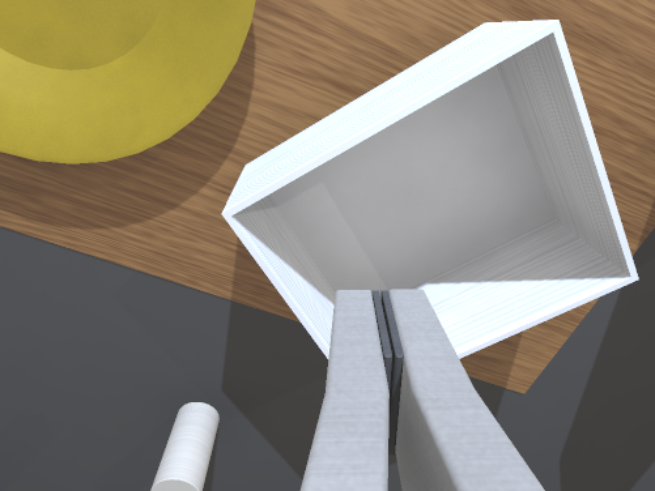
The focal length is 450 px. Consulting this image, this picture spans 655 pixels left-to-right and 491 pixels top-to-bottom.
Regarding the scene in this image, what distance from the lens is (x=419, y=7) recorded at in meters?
0.206

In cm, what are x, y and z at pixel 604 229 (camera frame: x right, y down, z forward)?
(11.8, -0.7, 19.2)

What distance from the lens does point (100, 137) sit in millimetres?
210

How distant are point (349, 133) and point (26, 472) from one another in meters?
0.353

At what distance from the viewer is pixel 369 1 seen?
205 mm

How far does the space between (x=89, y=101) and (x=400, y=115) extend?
0.149 meters

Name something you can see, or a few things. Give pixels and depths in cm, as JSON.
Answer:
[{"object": "cylinder", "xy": [186, 457], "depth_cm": 26.8}, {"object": "bin", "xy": [445, 193], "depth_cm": 24.3}, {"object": "plate", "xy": [75, 34], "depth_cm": 20.3}]

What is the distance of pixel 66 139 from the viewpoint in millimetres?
210

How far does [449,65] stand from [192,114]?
4.45 inches

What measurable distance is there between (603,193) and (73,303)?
0.283 meters

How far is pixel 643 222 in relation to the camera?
0.845 feet

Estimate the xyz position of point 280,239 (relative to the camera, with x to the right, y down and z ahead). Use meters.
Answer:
(-0.023, -0.003, 0.218)

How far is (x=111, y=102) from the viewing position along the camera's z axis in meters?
0.210

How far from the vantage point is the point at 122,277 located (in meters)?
0.264

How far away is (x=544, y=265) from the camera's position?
225 mm
